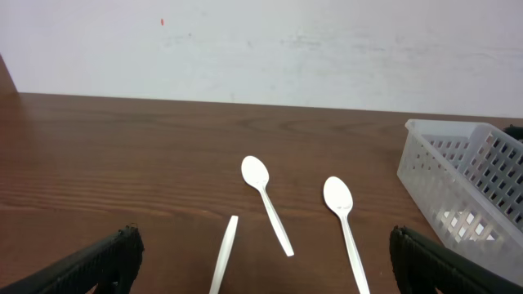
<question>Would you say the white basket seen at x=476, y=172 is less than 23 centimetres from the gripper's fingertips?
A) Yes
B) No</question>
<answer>B)</answer>
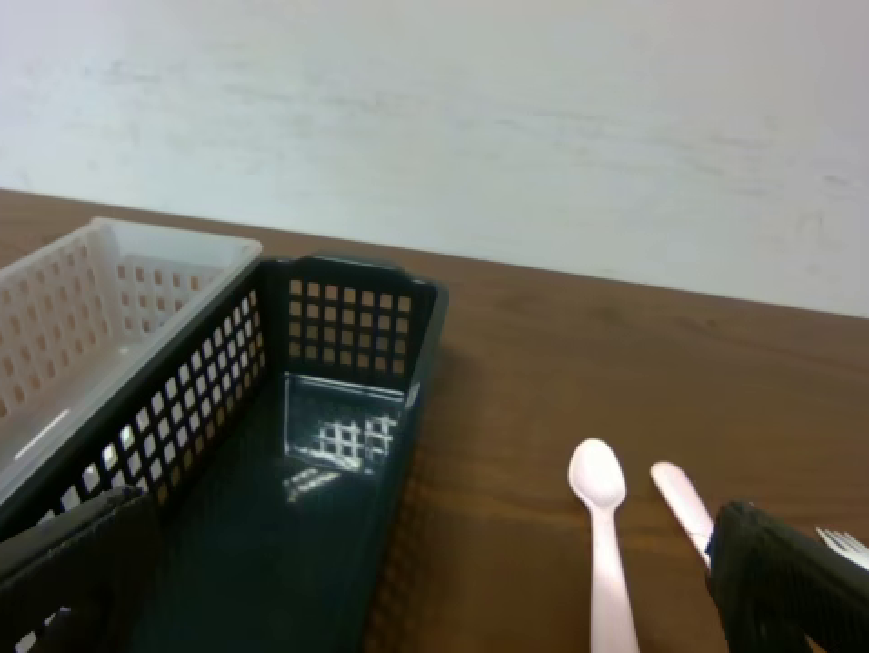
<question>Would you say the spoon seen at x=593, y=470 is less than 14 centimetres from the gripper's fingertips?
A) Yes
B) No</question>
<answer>B)</answer>
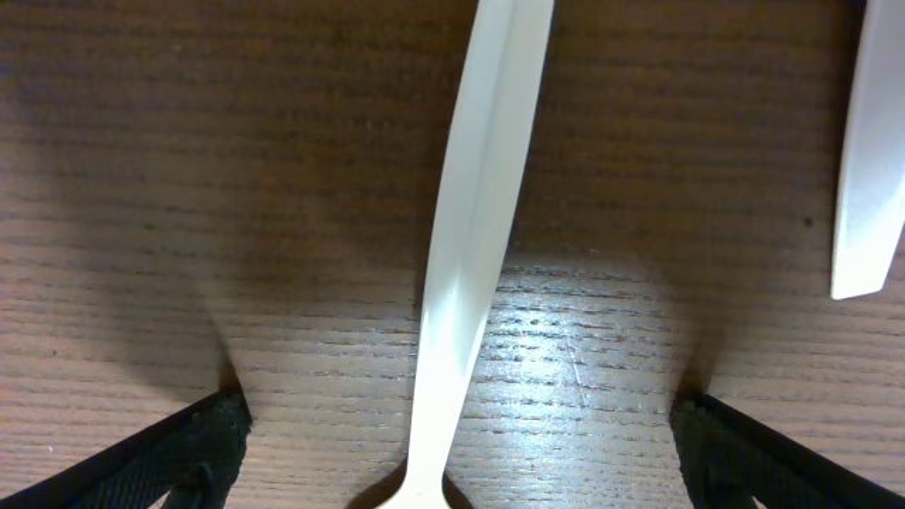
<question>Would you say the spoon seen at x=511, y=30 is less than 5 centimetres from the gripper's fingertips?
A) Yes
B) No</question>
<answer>B)</answer>
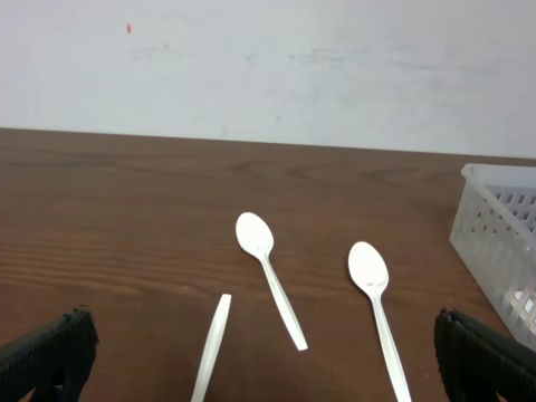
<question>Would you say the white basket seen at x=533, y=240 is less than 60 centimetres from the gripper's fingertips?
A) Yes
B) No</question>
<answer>A)</answer>
